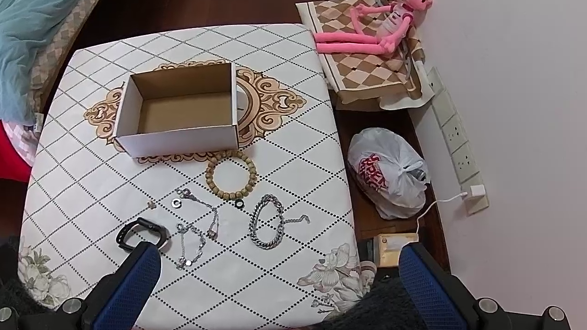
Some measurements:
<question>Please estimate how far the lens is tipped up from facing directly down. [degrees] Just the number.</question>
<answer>25</answer>
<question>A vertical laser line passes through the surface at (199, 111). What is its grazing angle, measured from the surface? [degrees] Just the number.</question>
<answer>89</answer>
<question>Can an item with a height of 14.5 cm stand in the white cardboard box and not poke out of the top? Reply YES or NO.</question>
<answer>NO</answer>
